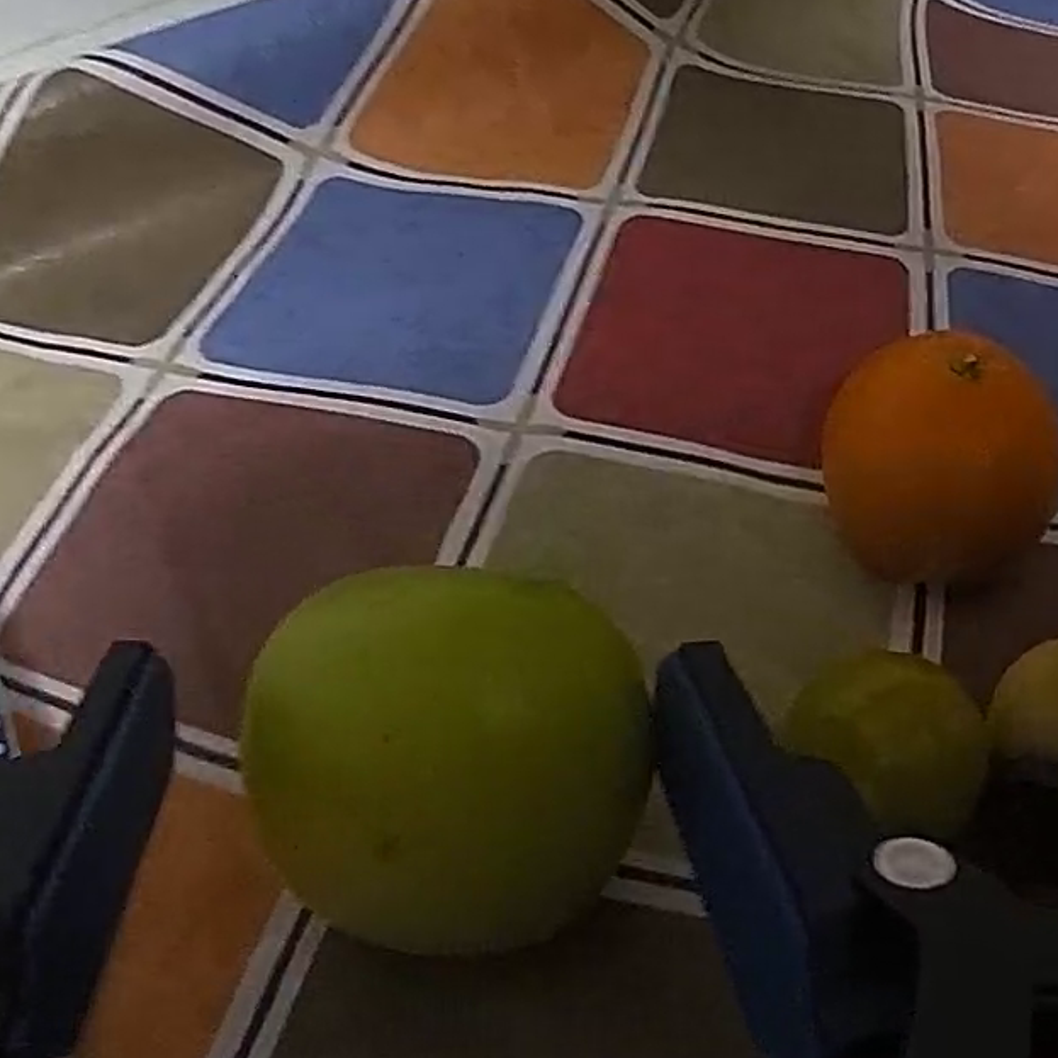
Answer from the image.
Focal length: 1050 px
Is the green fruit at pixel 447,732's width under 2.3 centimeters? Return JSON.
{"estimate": false}
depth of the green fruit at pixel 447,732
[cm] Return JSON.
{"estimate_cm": 10.3}
